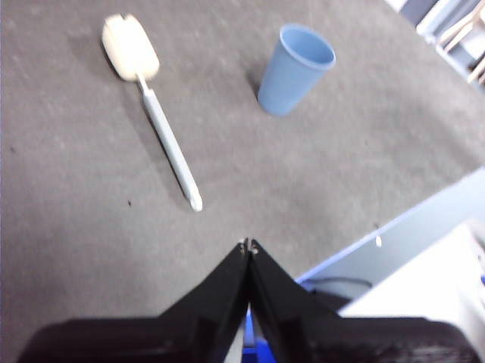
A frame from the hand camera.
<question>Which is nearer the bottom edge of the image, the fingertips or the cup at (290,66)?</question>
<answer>The fingertips.</answer>
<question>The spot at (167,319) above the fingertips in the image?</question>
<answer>No.</answer>
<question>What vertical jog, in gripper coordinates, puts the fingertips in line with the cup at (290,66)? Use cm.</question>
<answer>Up by 5.6 centimeters.</answer>
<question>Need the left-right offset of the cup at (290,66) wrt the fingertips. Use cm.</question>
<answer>Right by 5.6 centimeters.</answer>
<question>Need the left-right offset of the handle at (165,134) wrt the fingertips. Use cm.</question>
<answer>Left by 9.7 centimeters.</answer>
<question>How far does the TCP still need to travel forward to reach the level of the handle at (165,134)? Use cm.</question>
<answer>28.3 centimeters.</answer>
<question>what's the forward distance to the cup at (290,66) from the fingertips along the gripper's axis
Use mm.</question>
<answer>363 millimeters.</answer>
